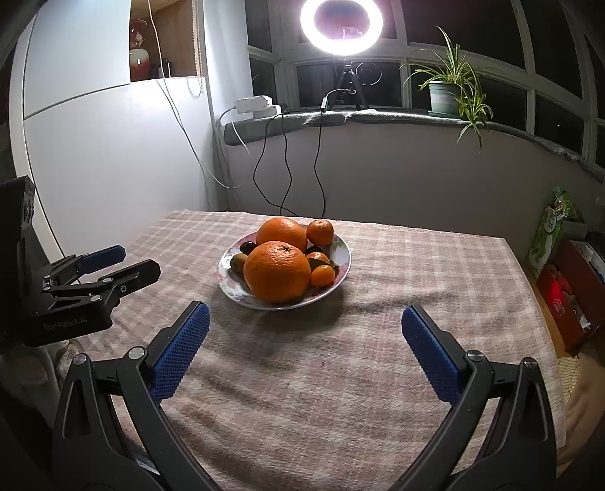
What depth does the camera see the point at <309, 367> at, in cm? 20.1 cm
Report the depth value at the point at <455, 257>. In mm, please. 316 mm
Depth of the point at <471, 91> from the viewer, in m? 0.388 m
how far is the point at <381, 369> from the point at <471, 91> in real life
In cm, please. 64.8 cm
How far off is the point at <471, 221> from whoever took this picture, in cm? 60.6 cm
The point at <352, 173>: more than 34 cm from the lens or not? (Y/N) Y
